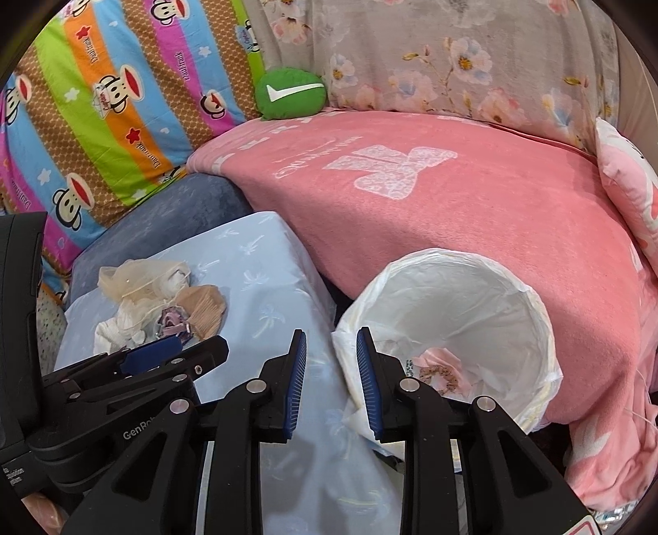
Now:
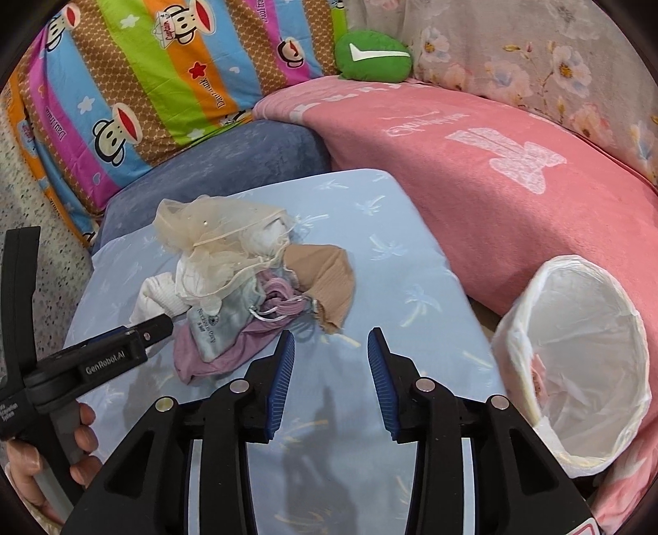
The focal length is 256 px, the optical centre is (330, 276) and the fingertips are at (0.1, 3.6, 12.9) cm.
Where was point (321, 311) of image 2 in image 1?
[196, 332]
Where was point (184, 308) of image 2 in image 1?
[125, 341]
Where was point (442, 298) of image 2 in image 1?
[287, 312]
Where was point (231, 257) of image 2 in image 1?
[146, 302]
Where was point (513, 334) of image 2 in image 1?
[334, 333]
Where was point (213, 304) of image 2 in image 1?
[140, 336]
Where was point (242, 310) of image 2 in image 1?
[153, 337]
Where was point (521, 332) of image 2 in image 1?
[345, 331]
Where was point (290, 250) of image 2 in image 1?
[182, 292]
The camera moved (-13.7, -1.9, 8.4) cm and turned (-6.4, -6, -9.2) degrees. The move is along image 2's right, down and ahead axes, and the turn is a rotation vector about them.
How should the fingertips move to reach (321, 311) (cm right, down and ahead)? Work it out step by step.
Match in image 1: (196, 332)
Lens distortion: too large to triangulate
Depth by eye ≈ 22.7 cm
Right of the camera = (x − centre x) × depth / focal length = (321 − 330) × 22.7 / 256 = -0.8 cm
Down from the camera = (y − centre y) × depth / focal length = (311 − 276) × 22.7 / 256 = 3.1 cm
From the fingertips = (right, down, depth) − fingertips = (-0.8, 3.1, 22.7) − (0.1, 3.6, 12.9) = (-0.9, -0.5, 9.8) cm
Between the fingers? no
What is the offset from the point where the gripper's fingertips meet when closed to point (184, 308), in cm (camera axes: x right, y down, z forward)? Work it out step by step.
Match in image 1: (125, 341)
Lens distortion: too large to triangulate
Depth by eye ≈ 26.5 cm
Right of the camera ≈ -17.2 cm
Down from the camera ≈ 3.8 cm
From the fingertips = (right, down, depth) − fingertips = (-17.2, 3.8, 26.5) − (0.1, 3.6, 12.9) = (-17.3, 0.2, 13.6) cm
Between the fingers? no
